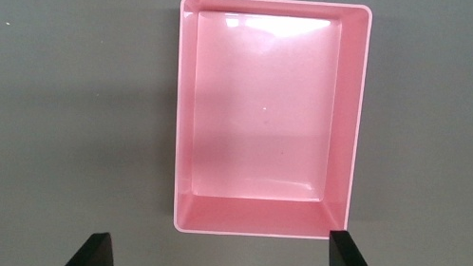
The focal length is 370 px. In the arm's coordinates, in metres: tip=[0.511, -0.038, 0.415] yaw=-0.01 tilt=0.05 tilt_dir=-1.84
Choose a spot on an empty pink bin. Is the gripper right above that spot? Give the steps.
Empty pink bin: pixel (262, 103)
Spot straight below the gripper: (239, 99)
Gap right in the picture ≈ 0.037 m
Gap up in the picture ≈ -0.007 m
Picture right, in the arm's axes = (cos(yaw), sin(yaw)) = (cos(-0.01), sin(-0.01)) = (1.000, -0.010)
Picture up, in the arm's axes = (-sin(yaw), cos(yaw)) = (0.010, 1.000)
Move = gap right × picture right + gap up × picture up = 0.037 × (1.000, -0.010) + (-0.007) × (0.010, 1.000) = (0.037, -0.007) m
Target = tip + move = (0.511, -0.038) + (0.037, -0.007) = (0.548, -0.045) m
Length of the move = √(0.037² + (-0.007)²) = 0.038 m
Lined up (within 0.02 m)? 0.038 ≥ 0.02, so no
